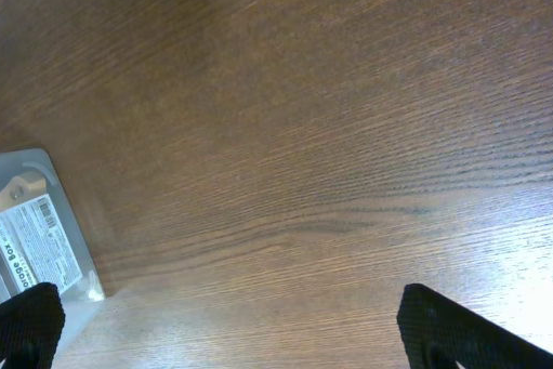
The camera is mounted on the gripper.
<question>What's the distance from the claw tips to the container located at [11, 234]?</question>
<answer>Approximately 23.1 cm</answer>
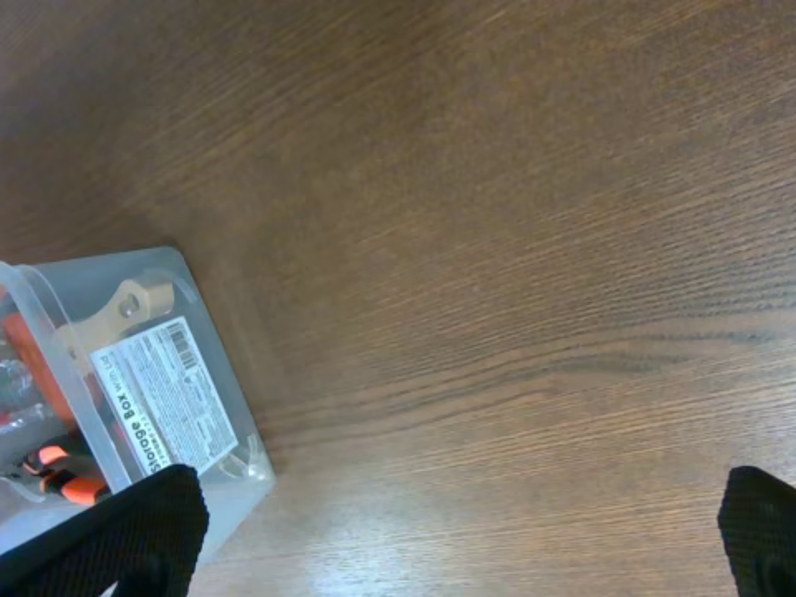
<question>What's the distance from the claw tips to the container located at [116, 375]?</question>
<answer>Approximately 22.7 cm</answer>
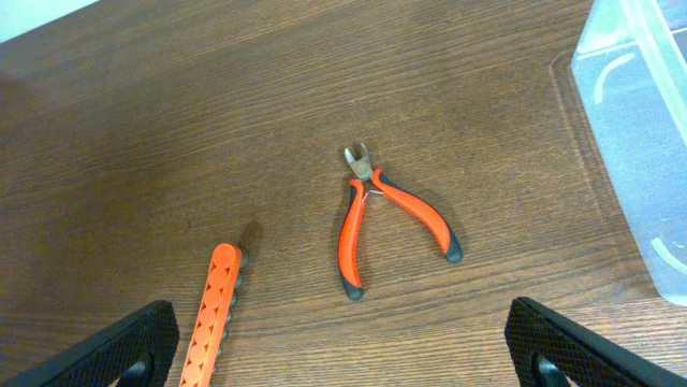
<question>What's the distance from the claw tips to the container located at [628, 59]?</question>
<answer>Approximately 17.3 cm</answer>
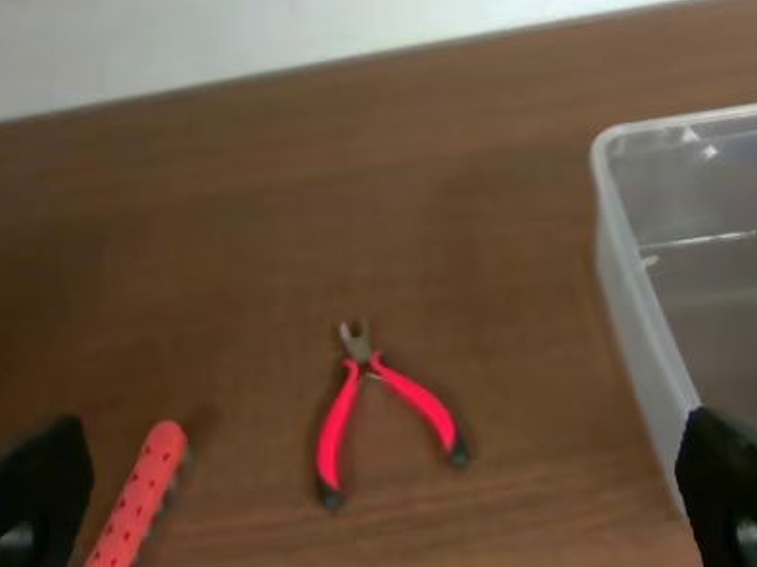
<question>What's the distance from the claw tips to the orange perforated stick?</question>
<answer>Approximately 28.5 cm</answer>
